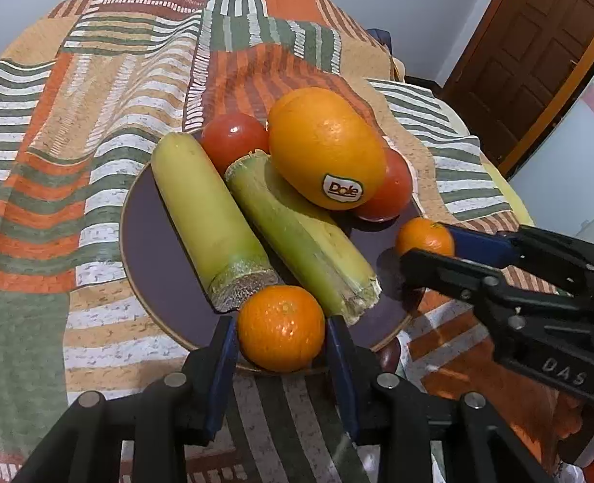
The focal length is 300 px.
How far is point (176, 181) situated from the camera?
14.8 cm

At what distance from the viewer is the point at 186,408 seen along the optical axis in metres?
0.067

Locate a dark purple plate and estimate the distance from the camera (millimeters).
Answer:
(158, 247), 147 millimeters

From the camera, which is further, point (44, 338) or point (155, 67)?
point (155, 67)

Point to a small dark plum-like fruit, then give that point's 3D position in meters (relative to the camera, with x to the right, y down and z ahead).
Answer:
(389, 355), at (0.049, 0.059, 0.142)

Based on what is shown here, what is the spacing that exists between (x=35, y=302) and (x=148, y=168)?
0.114 meters

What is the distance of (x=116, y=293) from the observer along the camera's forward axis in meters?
0.136

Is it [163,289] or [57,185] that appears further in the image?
[57,185]

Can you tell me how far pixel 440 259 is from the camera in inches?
4.99

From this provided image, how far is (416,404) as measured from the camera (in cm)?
6.5

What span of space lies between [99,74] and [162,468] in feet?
1.148

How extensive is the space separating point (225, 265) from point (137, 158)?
0.115 m

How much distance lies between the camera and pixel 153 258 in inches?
5.58

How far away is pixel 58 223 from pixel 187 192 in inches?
4.05

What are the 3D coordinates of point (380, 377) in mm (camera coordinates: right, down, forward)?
(25, 39, 76)

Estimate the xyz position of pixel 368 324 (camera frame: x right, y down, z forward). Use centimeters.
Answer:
(3.8, 4.3, 14.8)

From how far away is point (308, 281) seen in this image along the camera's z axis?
0.139 m

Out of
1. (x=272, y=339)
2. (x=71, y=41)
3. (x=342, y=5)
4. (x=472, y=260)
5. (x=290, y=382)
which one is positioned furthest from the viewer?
(x=342, y=5)

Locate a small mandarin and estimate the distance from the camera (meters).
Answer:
(281,333), 0.105 meters

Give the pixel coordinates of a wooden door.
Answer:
[538, 35]

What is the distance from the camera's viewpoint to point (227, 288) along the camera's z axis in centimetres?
12.7
